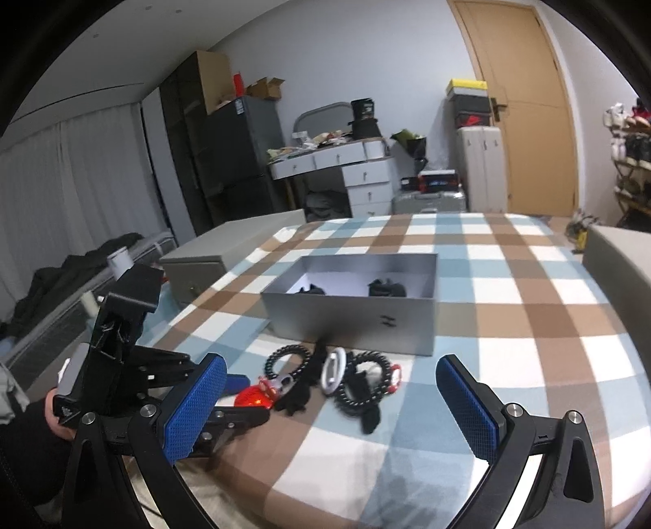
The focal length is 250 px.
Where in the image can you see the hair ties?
(362, 387)

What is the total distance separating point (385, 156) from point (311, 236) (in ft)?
4.460

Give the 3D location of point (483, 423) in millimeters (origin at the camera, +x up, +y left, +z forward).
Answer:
(-46, -49, 61)

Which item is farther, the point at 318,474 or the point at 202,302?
the point at 202,302

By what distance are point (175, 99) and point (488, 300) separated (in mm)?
3228

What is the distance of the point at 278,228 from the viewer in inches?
27.20

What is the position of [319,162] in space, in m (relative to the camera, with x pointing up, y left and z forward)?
(0.893, 0.101, 1.705)

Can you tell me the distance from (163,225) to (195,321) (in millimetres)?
3226

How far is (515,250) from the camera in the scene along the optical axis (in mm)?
351

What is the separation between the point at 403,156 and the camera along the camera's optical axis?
5.974 feet

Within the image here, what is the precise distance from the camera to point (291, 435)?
6.79 inches

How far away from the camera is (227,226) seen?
2.854 feet

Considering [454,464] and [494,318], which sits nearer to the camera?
[454,464]

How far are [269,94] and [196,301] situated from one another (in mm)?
2266

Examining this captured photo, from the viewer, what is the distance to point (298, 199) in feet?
7.256

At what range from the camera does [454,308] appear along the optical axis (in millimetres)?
270

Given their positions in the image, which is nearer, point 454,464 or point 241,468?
point 454,464

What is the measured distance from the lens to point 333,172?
211.0 centimetres
